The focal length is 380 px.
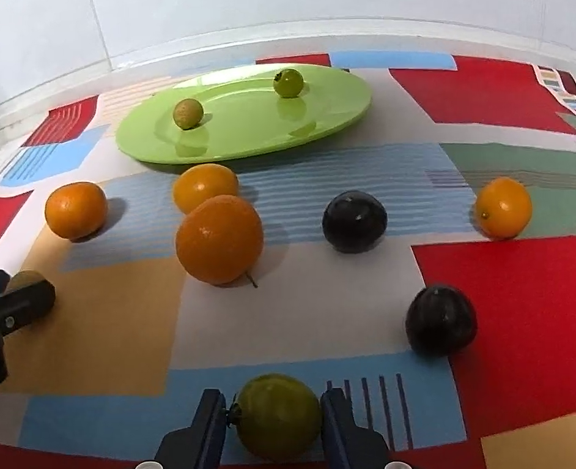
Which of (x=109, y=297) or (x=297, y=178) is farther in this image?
(x=297, y=178)

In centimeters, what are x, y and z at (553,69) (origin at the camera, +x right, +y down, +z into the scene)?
(36.7, -24.9, 39.6)

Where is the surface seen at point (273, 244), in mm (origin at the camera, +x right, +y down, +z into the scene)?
(-7, 5, 191)

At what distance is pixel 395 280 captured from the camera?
0.543 ft

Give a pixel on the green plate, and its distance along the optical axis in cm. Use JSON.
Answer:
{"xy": [328, 113], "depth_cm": 28.6}

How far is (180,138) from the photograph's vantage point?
0.295 metres

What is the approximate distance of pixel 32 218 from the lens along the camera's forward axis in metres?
0.249

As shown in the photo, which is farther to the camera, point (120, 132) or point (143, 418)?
point (120, 132)

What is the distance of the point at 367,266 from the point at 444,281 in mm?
37

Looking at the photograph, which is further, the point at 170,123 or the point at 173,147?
the point at 170,123

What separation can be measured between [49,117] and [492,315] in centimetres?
52.8

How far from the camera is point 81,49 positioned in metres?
0.403

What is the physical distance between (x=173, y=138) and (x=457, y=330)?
0.848 ft

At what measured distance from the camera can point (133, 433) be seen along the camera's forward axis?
11.9cm

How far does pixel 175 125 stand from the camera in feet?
1.038

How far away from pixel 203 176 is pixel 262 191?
4.3cm

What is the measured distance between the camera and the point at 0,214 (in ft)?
0.874

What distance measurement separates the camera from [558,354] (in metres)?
0.126
